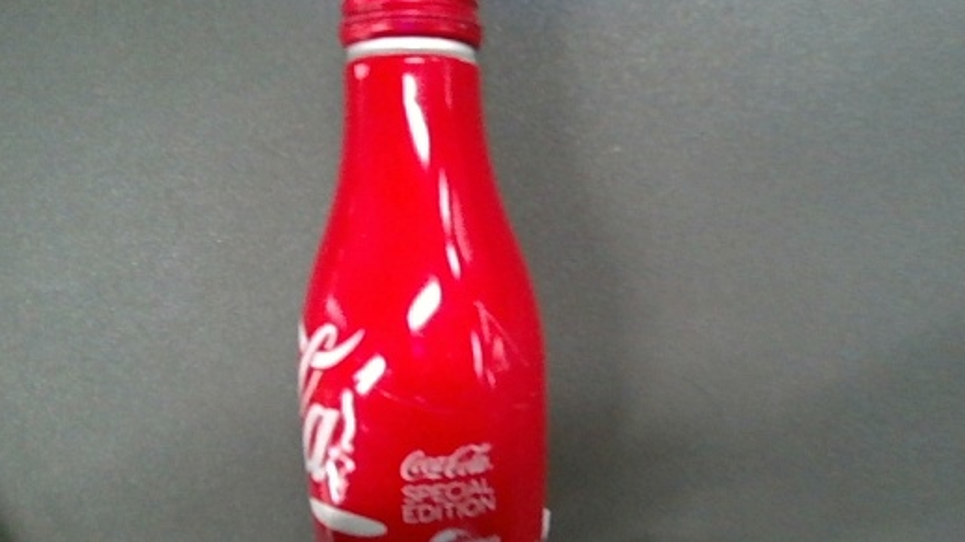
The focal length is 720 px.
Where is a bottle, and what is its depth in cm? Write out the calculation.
Location: (421, 349)
Opposite edges: (300, 358), (542, 354)
Span in the image = √((542 − 300)² + (358 − 354)²) = 242 px
Physical span ≈ 4.6 cm
Depth = focal length × physical span ÷ span in the image = 720 × 4.6 ÷ 242 = 13.7 cm
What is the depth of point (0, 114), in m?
0.179
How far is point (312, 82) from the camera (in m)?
0.172
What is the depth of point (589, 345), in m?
0.175
